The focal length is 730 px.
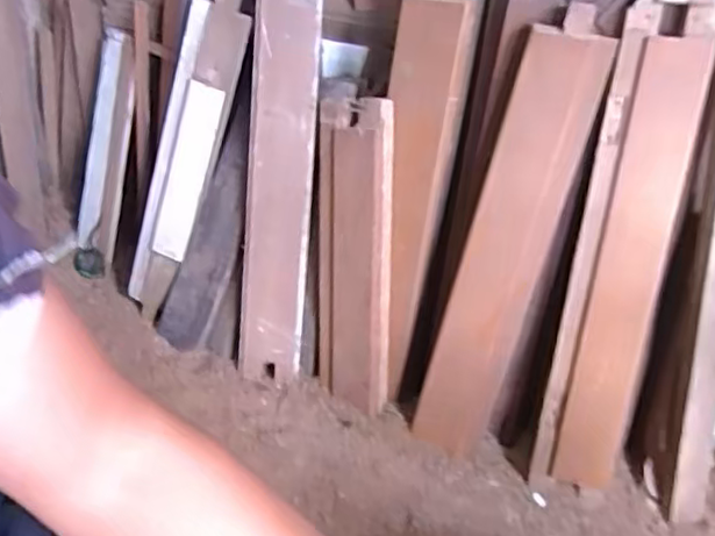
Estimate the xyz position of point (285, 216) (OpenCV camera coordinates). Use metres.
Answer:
(-0.149, -0.105, 1.478)

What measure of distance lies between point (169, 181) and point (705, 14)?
3.437 feet

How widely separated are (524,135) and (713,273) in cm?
40.0

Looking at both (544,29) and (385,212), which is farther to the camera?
(385,212)

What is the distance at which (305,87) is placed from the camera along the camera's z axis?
141.9 centimetres

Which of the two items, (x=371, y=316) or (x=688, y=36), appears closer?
(x=688, y=36)

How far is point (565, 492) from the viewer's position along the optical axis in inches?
55.76

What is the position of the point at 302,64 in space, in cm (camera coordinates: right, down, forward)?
(-10.7, -39.7, 140.3)

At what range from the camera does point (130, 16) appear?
1639 millimetres

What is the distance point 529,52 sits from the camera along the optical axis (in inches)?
48.95

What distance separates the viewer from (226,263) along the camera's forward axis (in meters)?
1.582

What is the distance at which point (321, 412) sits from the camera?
152.1 centimetres

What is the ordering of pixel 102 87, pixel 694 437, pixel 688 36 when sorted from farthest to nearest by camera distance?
pixel 102 87
pixel 694 437
pixel 688 36

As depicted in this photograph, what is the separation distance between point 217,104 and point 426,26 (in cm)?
43.4

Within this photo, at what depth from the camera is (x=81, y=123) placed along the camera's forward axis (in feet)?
6.286

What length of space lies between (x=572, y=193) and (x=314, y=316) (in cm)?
58.3

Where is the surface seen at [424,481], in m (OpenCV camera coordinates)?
(0.131, 0.424, 1.468)

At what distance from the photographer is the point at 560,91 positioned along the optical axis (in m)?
1.242

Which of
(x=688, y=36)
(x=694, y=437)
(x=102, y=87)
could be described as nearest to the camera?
(x=688, y=36)

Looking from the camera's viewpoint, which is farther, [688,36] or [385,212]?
[385,212]

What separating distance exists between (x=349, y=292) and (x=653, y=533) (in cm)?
71.4

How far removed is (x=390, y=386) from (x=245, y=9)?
2.707 ft

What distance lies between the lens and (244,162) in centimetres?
151.4
